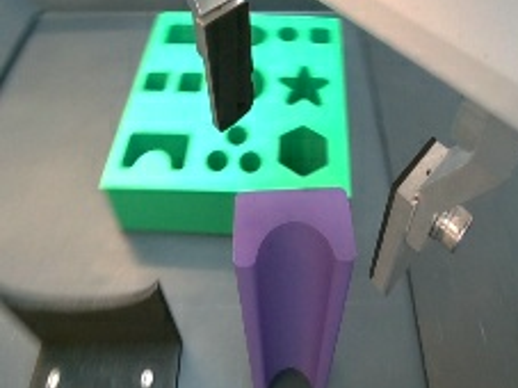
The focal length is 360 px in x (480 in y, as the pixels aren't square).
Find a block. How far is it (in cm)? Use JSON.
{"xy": [167, 167], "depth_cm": 33.2}
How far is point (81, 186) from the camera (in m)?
0.390
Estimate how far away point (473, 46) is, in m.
0.066
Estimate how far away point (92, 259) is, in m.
0.348
